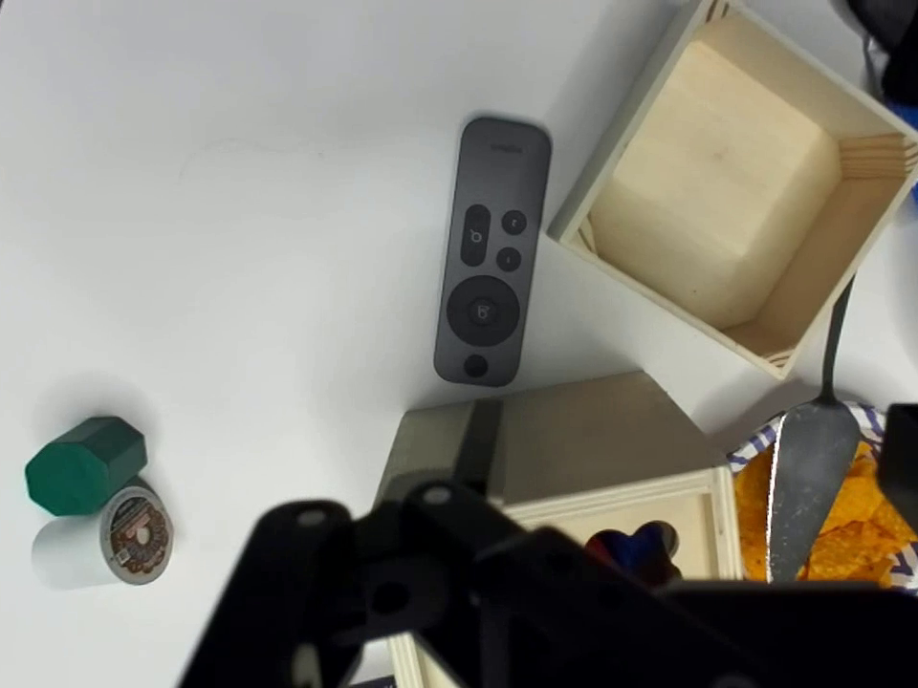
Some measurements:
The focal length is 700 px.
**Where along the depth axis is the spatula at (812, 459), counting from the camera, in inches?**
Roughly 15 inches.

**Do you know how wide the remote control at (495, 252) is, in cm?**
5 centimetres or so.

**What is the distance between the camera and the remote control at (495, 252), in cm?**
The depth is 37 centimetres.

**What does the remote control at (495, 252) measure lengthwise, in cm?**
I'd put the remote control at (495, 252) at 14 centimetres.

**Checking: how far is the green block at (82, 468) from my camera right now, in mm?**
Estimated at 335 millimetres.

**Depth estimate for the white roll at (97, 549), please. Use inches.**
About 13 inches.

